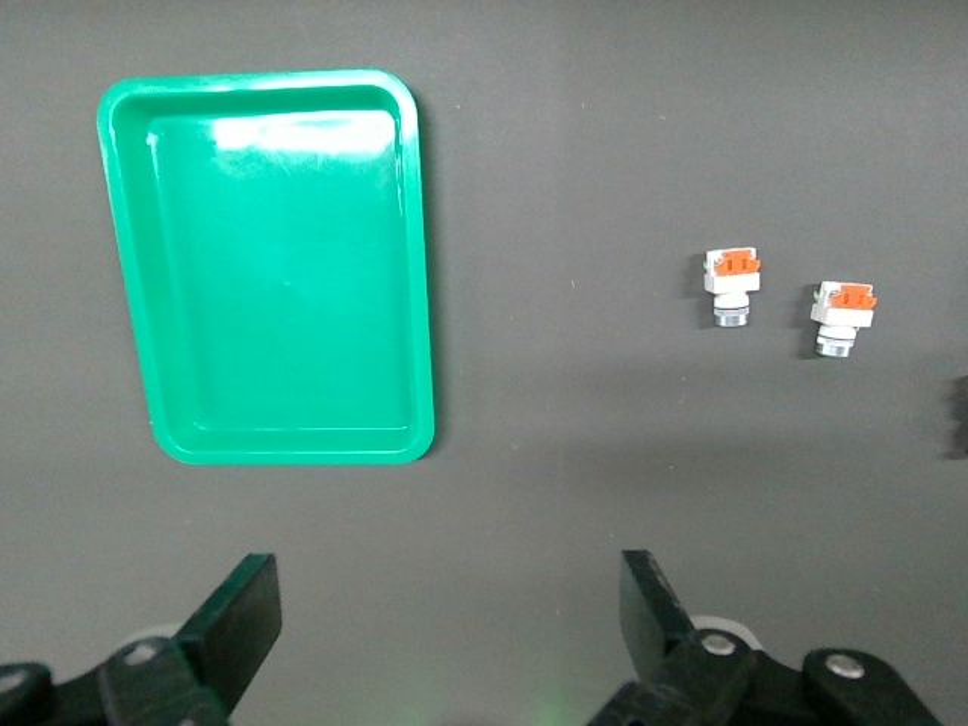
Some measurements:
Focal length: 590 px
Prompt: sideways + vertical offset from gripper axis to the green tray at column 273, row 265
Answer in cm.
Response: It's 18.3 cm left and 12.3 cm up in the gripper's frame.

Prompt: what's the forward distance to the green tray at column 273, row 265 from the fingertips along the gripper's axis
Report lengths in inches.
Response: 14.6 in more.

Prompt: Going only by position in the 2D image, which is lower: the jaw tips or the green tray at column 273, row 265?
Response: In the 2D image, the jaw tips appear lower than the green tray at column 273, row 265.

